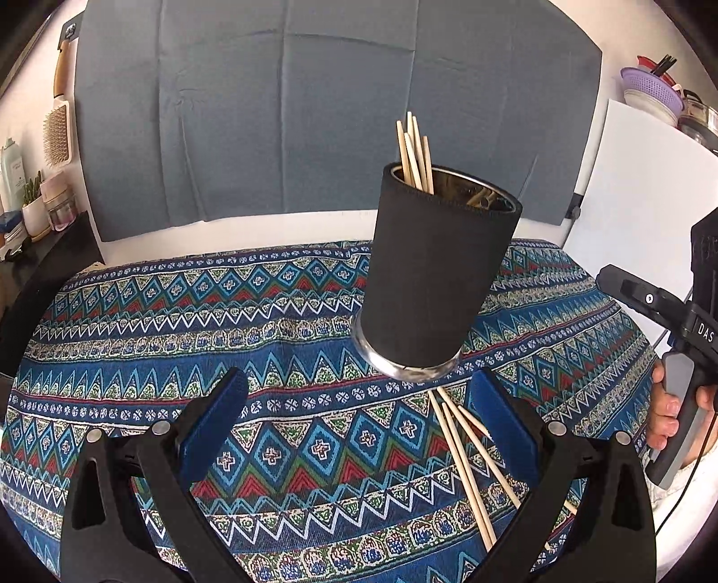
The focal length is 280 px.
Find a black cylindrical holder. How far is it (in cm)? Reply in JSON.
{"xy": [437, 250], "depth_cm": 16.7}
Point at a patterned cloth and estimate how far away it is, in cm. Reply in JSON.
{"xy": [332, 478], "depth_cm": 16.5}
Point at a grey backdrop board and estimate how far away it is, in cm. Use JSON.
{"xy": [213, 108], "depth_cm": 30.2}
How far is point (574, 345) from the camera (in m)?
0.295
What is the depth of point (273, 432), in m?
0.183
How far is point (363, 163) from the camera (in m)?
0.434
